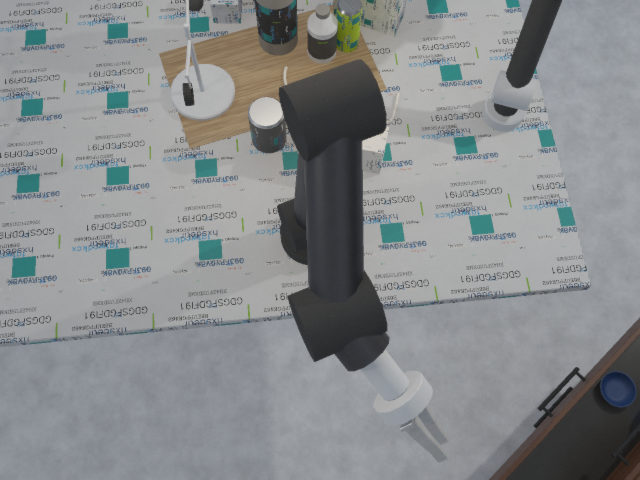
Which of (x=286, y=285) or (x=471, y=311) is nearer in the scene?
(x=286, y=285)

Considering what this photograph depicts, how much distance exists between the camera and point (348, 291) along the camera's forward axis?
0.903 m

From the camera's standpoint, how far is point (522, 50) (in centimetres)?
136.5

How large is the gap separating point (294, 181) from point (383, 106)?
0.645 m

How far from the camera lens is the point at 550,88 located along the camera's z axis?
2468mm

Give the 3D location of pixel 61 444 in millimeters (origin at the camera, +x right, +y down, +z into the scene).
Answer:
(-736, 582, 2015)

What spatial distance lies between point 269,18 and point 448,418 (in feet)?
4.050

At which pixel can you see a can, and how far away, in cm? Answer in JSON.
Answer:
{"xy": [267, 125], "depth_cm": 139.3}

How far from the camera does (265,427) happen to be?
203.8cm

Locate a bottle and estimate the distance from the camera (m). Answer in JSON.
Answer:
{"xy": [322, 35], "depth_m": 1.486}

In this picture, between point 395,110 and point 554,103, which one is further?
point 554,103

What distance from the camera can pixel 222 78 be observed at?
1545mm

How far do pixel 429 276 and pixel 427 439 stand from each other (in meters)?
0.488

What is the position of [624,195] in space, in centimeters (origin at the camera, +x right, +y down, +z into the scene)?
(99.8, -14.6, 232.0)

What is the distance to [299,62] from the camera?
1.579m

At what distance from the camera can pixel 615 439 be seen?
1.669 metres

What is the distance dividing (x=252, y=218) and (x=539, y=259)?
583mm

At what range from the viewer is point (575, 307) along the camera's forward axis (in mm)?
2179

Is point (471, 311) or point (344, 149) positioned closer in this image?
point (344, 149)
